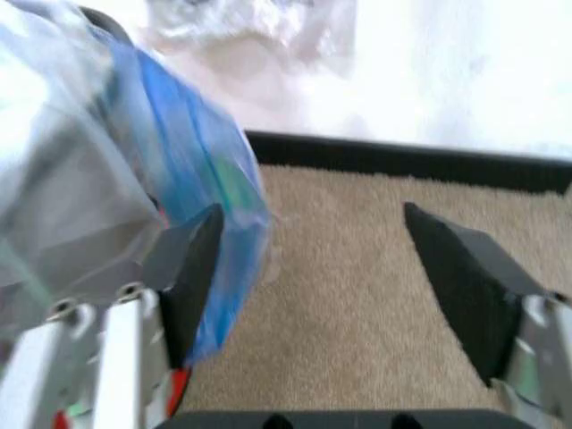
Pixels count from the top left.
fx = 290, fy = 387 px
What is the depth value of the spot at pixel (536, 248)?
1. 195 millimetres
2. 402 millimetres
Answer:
2.
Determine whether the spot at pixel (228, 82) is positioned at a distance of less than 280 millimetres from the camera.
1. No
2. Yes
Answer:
1.
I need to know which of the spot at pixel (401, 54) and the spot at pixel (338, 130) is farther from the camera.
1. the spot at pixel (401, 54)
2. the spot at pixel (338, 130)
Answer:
2.
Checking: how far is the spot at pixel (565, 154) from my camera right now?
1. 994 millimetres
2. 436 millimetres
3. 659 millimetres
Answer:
2.
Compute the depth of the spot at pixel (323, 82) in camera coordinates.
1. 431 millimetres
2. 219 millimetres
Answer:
1.
